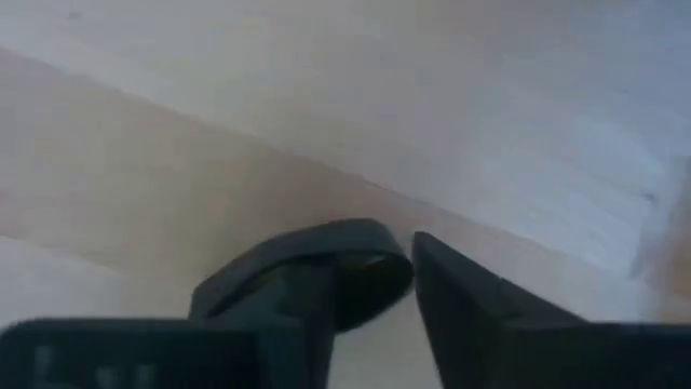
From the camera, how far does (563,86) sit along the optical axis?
0.109 metres

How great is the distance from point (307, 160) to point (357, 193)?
0.057ft

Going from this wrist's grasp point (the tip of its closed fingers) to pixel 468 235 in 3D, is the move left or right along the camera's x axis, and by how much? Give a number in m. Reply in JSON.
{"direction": "right", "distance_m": 0.028}

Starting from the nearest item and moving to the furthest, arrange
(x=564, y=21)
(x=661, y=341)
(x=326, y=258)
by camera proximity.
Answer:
(x=661, y=341) < (x=326, y=258) < (x=564, y=21)

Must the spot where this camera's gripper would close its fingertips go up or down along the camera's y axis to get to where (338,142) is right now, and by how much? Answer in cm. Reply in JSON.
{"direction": "up", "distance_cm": 3.3}

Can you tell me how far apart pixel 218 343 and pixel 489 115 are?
0.100 m

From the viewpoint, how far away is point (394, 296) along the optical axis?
0.098 metres

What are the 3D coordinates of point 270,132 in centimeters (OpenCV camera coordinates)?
(-2.0, -1.7, 9.7)

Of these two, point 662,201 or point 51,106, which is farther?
point 662,201

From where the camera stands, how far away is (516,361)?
0.055 m

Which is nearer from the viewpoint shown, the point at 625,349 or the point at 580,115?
the point at 625,349

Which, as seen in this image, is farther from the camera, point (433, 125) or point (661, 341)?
point (433, 125)

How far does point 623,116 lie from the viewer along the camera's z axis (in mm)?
113

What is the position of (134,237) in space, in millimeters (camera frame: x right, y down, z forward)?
(-56, 12, 93)

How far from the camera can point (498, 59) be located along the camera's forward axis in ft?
0.345

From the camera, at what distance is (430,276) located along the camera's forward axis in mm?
90

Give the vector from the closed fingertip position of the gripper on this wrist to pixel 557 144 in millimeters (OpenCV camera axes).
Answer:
(57, -34, 1)

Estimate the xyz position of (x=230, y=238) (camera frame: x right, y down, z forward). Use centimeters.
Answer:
(-3.1, 1.2, 9.7)

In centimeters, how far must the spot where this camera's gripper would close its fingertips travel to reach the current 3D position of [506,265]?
4.2

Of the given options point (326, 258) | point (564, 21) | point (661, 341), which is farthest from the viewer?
point (564, 21)

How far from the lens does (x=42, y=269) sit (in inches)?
3.57

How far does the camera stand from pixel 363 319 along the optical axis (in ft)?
0.319

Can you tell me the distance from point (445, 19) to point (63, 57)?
103 mm

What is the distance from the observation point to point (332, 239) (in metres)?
0.088

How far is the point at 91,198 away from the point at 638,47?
0.170m

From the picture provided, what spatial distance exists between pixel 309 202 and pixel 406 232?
0.030 m
